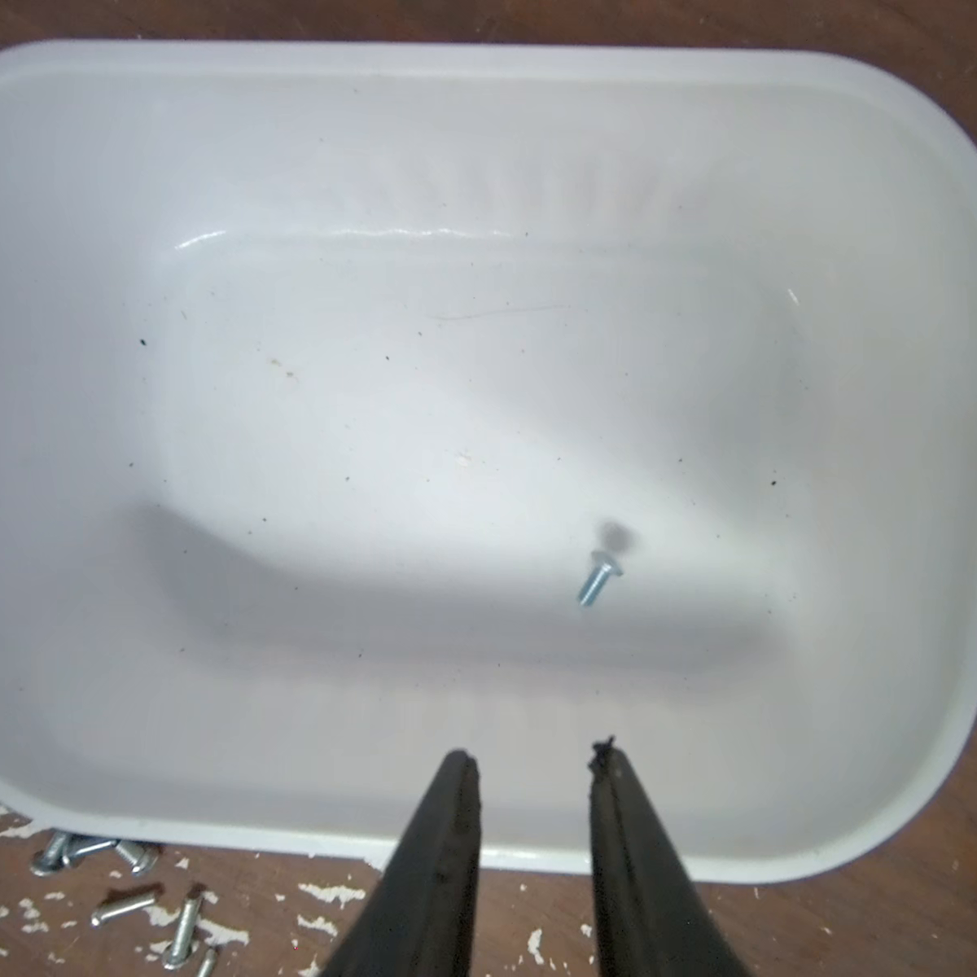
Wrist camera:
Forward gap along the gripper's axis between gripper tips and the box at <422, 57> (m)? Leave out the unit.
0.074
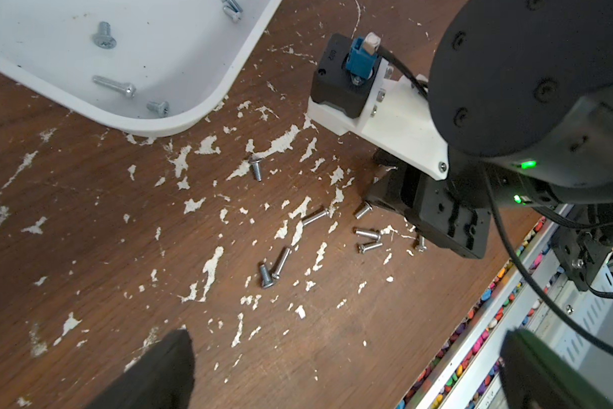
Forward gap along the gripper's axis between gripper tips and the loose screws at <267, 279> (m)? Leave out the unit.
0.118
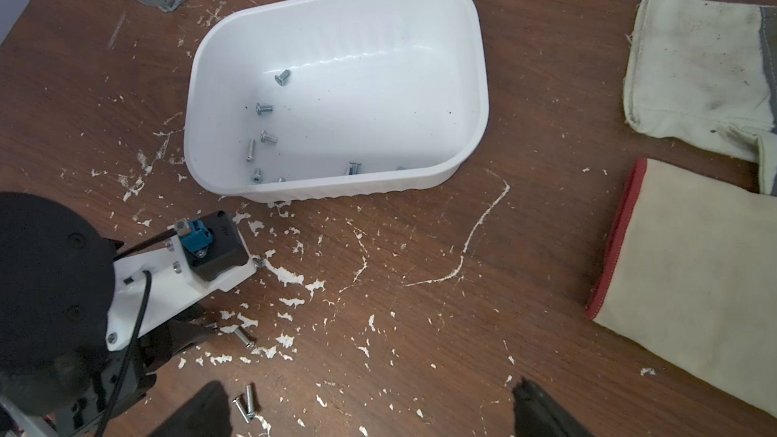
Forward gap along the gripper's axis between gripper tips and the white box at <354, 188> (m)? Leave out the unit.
0.176
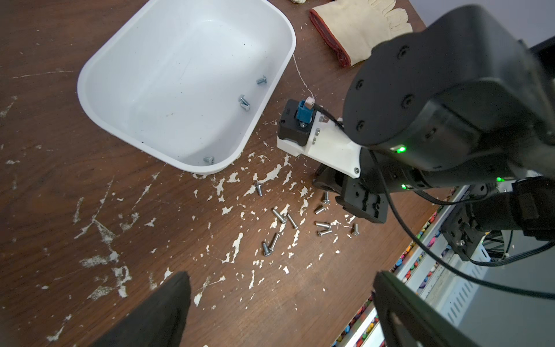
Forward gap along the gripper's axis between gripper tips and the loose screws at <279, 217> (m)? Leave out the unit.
0.148
